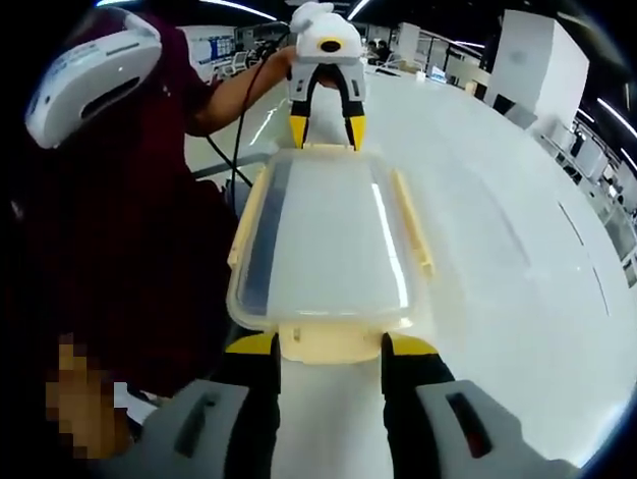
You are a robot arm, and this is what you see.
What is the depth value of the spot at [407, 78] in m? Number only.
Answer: 0.882
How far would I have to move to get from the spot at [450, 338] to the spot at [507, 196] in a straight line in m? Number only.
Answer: 0.275
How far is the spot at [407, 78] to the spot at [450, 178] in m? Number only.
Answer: 1.077
